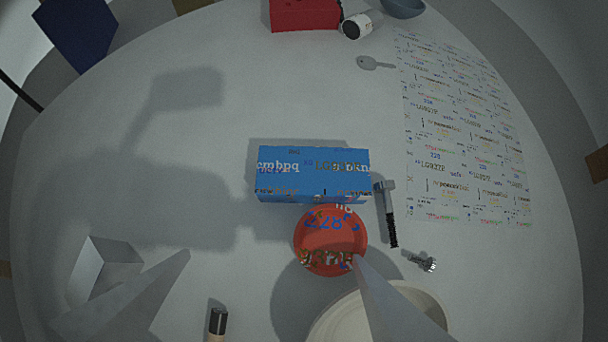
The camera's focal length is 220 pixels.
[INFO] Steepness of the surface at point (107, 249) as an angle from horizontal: 90 degrees
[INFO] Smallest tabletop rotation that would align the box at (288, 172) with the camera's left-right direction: 1 degree
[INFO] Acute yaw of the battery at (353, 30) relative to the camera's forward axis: 43 degrees
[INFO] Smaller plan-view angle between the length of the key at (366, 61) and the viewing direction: 90 degrees
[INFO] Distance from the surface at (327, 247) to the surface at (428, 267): 0.09 meters
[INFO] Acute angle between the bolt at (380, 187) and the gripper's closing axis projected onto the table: 85 degrees
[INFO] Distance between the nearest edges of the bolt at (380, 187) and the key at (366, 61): 0.14 meters
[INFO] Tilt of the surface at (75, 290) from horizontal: 0 degrees
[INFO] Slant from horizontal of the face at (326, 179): 0 degrees
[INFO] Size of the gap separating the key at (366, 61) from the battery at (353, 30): 0.03 meters
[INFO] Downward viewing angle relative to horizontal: 70 degrees
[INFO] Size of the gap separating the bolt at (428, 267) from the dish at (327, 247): 0.04 meters
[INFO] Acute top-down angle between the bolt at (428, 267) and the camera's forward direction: 67 degrees
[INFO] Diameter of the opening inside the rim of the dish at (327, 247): 0.05 meters
